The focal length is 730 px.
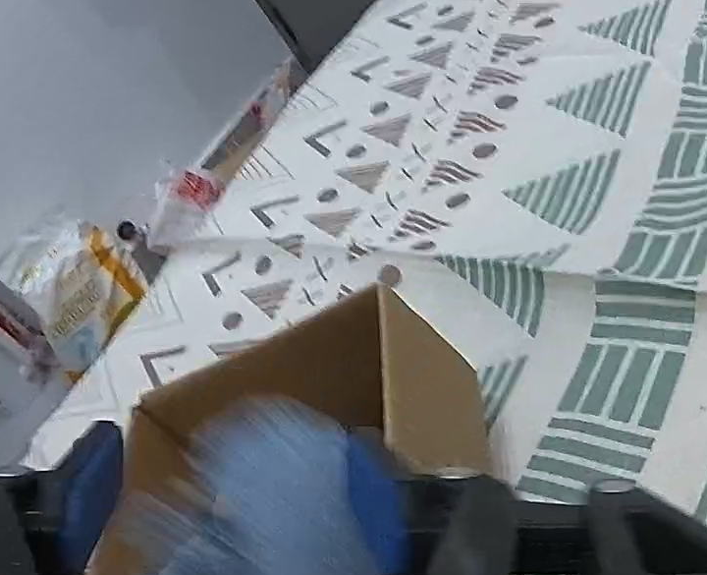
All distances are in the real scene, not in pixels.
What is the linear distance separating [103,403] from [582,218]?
0.36m

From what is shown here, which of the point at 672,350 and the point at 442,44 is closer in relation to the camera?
the point at 672,350

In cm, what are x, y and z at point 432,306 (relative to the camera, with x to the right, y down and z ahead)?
(4.4, 1.0, 41.1)

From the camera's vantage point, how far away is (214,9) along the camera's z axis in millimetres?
1622

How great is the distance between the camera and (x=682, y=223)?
350mm

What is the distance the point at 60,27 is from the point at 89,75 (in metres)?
0.12

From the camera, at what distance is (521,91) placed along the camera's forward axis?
1.657 ft

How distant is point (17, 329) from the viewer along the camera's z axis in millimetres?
1580

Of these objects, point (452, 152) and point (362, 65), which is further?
point (362, 65)

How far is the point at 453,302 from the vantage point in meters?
0.40

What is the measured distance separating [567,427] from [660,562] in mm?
247

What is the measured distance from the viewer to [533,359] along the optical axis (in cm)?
35.7

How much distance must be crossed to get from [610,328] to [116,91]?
1.36 m

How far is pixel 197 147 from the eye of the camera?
1629 millimetres

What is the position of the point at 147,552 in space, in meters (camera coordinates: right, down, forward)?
(-0.092, 0.125, 0.317)

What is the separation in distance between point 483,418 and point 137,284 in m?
1.13

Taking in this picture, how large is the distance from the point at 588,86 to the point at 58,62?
1220 millimetres

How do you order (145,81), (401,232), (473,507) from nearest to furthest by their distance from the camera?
(473,507) → (401,232) → (145,81)

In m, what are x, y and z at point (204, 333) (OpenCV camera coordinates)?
(-0.106, 0.033, 0.520)

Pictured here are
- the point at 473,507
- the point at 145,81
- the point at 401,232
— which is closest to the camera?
the point at 473,507

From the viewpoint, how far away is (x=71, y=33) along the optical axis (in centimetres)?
137.7

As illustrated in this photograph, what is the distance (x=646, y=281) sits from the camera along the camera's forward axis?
32.8 cm

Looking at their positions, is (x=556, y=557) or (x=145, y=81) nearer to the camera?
(x=556, y=557)
